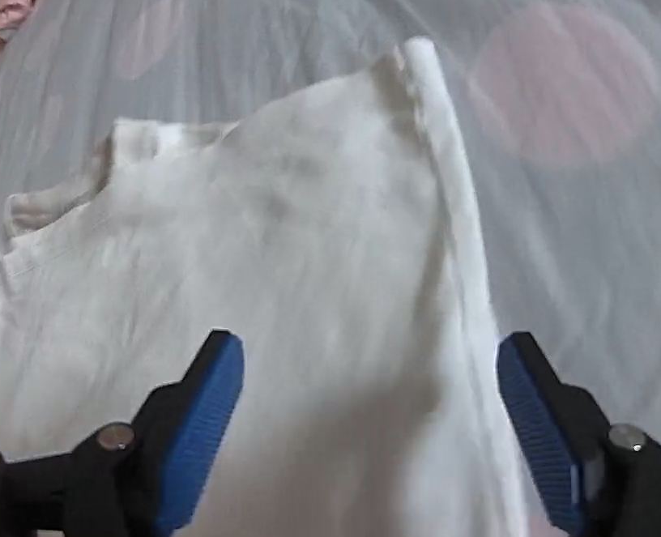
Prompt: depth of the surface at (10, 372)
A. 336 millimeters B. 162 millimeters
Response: A

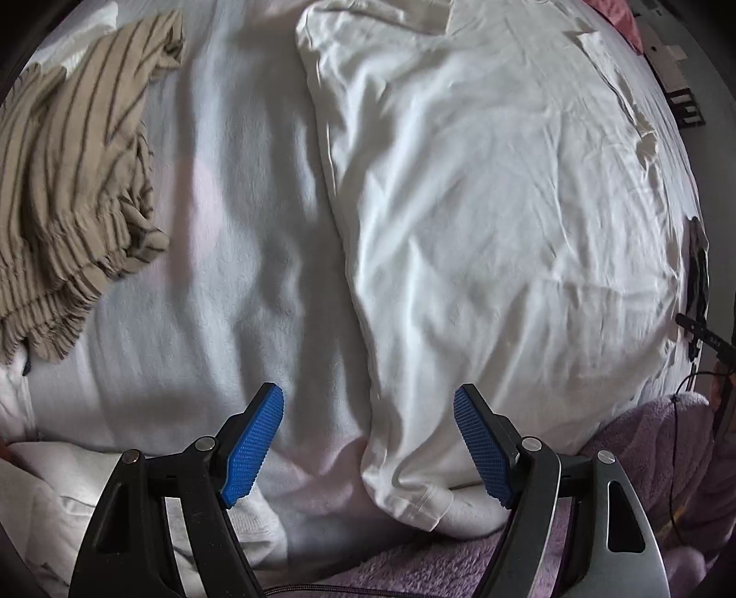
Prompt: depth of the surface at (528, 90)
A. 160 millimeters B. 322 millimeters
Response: A

